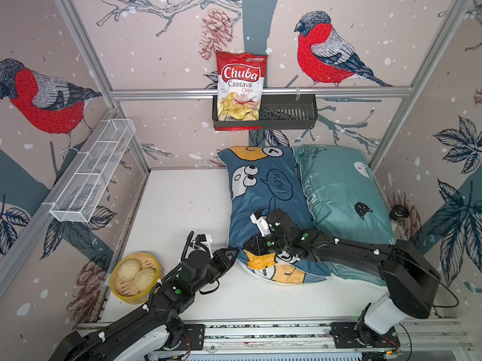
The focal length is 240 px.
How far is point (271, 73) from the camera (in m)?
0.944
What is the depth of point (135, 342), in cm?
52.0
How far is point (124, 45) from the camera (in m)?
0.827
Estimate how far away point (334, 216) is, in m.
0.876
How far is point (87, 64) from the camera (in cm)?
84.1
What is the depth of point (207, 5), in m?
0.763
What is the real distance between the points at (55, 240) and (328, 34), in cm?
110.7
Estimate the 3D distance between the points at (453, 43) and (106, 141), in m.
1.263
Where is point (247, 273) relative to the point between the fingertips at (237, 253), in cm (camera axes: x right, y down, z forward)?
3.3, 7.7, 2.2
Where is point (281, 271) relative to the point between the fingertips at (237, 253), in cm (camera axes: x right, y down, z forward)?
15.7, 8.0, 5.0
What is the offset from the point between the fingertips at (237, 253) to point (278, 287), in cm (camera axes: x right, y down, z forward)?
14.7, 13.5, 4.0
